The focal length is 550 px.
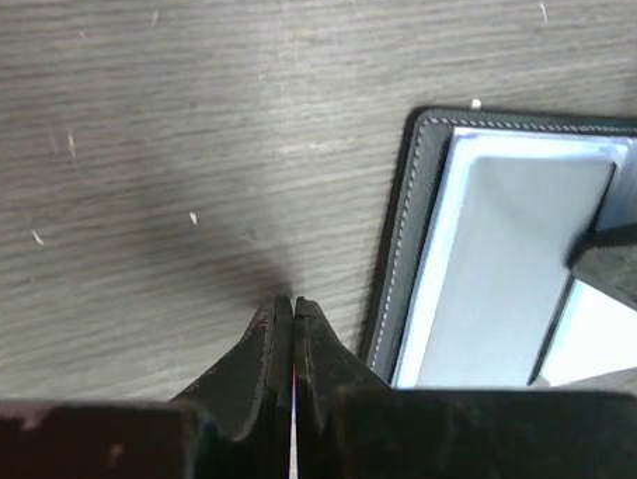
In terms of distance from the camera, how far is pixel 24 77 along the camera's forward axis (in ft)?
0.342

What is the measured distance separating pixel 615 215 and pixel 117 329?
162 millimetres

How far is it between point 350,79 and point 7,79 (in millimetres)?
73

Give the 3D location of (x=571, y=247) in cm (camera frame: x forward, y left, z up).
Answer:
(18.5, -8.4, -0.3)

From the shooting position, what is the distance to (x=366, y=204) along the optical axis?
15.1 centimetres

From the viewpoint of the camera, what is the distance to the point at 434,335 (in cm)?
17.7

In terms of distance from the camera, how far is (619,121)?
0.174 metres

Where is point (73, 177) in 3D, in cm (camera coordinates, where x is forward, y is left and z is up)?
(11.6, 5.2, 1.3)

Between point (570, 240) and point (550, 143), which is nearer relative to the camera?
point (550, 143)

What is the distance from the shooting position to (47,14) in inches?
3.98

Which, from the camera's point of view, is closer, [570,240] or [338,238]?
[338,238]

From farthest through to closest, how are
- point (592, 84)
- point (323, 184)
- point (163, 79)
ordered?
1. point (592, 84)
2. point (323, 184)
3. point (163, 79)

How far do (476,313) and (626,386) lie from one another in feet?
0.424

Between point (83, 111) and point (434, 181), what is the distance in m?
0.090

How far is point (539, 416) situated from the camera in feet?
0.110

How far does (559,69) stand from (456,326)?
8.3 cm

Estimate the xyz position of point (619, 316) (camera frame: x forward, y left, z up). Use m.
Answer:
(0.217, -0.118, -0.030)

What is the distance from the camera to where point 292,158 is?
13.5 centimetres

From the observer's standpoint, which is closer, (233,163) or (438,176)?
(233,163)

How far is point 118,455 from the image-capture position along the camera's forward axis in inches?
1.22

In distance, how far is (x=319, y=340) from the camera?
106 mm

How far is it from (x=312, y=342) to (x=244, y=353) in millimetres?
13

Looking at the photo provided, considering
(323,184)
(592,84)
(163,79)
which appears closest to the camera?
(163,79)
